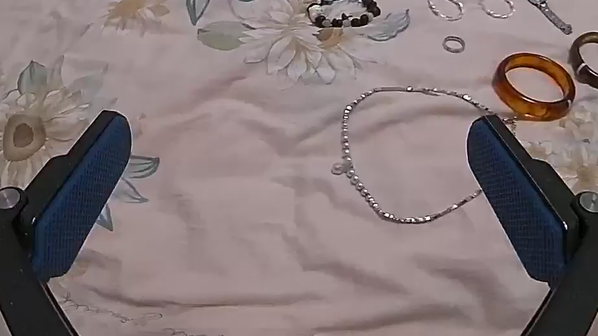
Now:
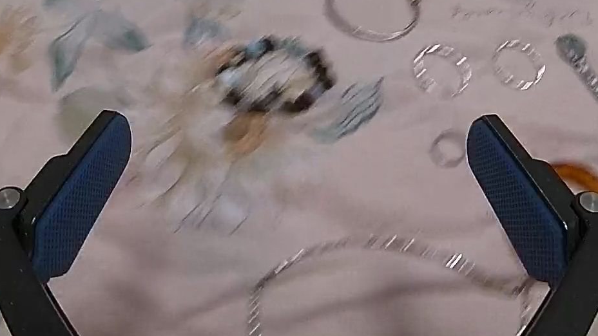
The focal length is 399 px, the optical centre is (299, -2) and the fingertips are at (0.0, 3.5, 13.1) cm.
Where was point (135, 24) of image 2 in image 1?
out of view
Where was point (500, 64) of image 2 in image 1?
[485, 4]
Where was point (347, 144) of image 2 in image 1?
[391, 42]
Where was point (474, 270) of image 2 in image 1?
[477, 103]
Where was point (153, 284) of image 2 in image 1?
[278, 119]
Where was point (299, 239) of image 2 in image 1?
[369, 85]
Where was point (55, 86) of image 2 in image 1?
[193, 22]
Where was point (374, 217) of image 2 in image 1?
[413, 76]
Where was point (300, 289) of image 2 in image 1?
[370, 113]
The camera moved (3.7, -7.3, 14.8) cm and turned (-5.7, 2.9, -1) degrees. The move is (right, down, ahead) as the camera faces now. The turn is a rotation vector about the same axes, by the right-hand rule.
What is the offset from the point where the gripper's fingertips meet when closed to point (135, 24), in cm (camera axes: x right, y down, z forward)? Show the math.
Same point in image 1: out of view, so can't triangulate
Estimated depth ≈ 26.6 cm
Right of the camera ≈ -11.6 cm
Down from the camera ≈ 1.9 cm
From the fingertips = (right, down, depth) - fingertips = (-11.6, 1.9, 26.6) - (0.0, 3.5, 13.1) = (-11.6, -1.6, 13.5) cm
Would the fingertips close on that exact spot? no
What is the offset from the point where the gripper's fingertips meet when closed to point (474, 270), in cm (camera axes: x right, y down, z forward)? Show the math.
Same point in image 1: (477, 103)
Lens distortion: too large to triangulate
Estimated depth ≈ 14.3 cm
Right of the camera ≈ 8.3 cm
Down from the camera ≈ 12.9 cm
From the fingertips = (right, down, depth) - fingertips = (8.3, 12.9, 14.3) - (0.0, 3.5, 13.1) = (8.3, 9.4, 1.2) cm
Would the fingertips close on that exact spot? no
